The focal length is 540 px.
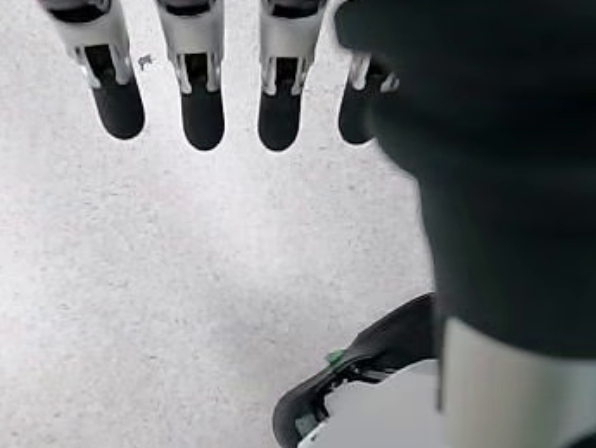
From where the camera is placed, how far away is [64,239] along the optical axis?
45.9cm

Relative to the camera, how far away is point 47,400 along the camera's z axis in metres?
0.417

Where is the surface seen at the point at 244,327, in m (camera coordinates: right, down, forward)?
(-0.044, 0.087, 0.441)

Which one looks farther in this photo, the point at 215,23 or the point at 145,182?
the point at 145,182

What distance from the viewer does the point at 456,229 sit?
0.065 metres

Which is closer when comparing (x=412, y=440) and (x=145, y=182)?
(x=412, y=440)

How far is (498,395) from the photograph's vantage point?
7.4 centimetres

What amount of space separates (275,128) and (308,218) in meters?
0.272

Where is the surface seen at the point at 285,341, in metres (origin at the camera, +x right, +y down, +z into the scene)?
(-0.009, 0.098, 0.438)

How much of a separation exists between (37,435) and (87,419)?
43mm

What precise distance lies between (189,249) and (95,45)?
326mm

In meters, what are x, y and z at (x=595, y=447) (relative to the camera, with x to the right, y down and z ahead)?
(0.042, 0.031, 0.075)

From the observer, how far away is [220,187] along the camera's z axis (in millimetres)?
478

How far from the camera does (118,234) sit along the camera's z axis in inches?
18.20

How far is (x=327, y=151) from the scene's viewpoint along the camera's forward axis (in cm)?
49.0

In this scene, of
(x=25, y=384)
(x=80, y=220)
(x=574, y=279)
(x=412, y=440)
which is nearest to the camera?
(x=574, y=279)

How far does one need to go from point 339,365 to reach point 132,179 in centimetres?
24.3

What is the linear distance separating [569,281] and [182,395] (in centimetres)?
40.3

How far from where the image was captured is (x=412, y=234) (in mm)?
469

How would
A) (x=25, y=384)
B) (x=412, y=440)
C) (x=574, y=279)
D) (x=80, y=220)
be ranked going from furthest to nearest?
(x=80, y=220) > (x=25, y=384) > (x=412, y=440) > (x=574, y=279)

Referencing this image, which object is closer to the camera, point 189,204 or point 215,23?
point 215,23

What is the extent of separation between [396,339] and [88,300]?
0.841 feet

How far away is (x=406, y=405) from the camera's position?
7.42 inches
